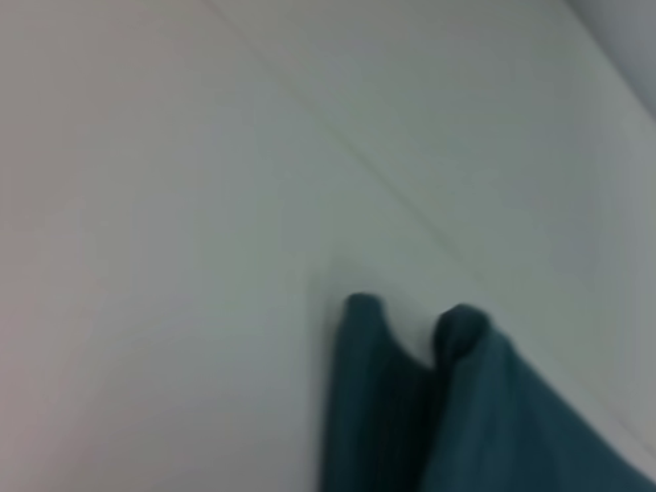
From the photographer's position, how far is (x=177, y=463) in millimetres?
188

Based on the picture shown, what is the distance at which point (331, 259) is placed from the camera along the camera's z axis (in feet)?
0.911

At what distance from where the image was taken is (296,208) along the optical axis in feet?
0.912

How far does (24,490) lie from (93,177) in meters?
0.085

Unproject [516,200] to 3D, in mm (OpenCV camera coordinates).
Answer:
(105, -26, 450)

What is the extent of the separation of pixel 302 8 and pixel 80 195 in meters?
0.186

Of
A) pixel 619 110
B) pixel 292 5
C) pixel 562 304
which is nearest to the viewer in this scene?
pixel 292 5

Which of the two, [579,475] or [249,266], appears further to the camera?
[579,475]

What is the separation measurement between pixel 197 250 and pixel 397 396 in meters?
0.082

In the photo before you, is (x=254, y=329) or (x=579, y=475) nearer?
(x=254, y=329)

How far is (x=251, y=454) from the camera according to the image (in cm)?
20.7

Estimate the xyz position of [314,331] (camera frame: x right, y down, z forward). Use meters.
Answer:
(-0.004, 0.027, 0.251)

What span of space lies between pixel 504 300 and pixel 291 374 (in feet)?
0.545

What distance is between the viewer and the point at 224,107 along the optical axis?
0.274 metres

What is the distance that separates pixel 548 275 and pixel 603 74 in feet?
1.503

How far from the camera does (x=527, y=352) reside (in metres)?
0.361

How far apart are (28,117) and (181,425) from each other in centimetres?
8.6

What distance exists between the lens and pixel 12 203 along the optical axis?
18.9 cm

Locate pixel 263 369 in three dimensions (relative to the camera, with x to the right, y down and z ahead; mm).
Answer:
(-18, 35, 225)

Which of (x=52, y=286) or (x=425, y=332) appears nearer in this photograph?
(x=52, y=286)

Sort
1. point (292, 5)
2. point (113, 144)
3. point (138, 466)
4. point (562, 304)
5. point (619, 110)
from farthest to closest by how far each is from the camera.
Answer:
point (619, 110)
point (562, 304)
point (292, 5)
point (113, 144)
point (138, 466)

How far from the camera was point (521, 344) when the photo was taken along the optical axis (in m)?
0.360

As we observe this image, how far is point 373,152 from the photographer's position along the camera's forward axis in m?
0.343
